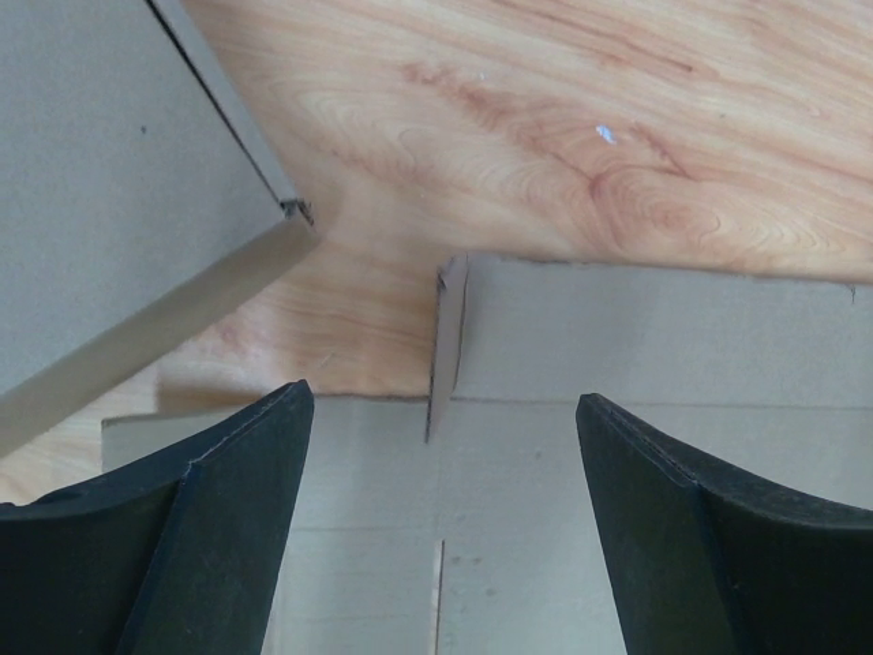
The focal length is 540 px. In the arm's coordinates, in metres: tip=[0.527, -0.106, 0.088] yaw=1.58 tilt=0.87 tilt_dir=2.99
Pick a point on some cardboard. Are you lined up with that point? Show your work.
Cardboard: pixel (150, 217)
Where the gripper would land if it went straight down: (413, 374)
Error right in the picture ≈ -0.077 m
Error up in the picture ≈ 0.047 m
Picture right, in the arm's axes = (cos(yaw), sin(yaw)) = (cos(1.58), sin(1.58)) = (-0.009, 1.000)
Picture up, in the arm's axes = (-sin(yaw), cos(yaw)) = (-1.000, -0.009)
Move = error right · picture right + error up · picture up = -0.077 · (-0.009, 1.000) + 0.047 · (-1.000, -0.009) = (-0.046, -0.077) m
Goal = tip + move = (0.527, -0.106) + (-0.046, -0.077) = (0.481, -0.183) m
Length of the move = √((-0.046)² + (-0.077)²) = 0.090 m
Lined up (within 0.02 m)? 0.090 ≥ 0.02, so no
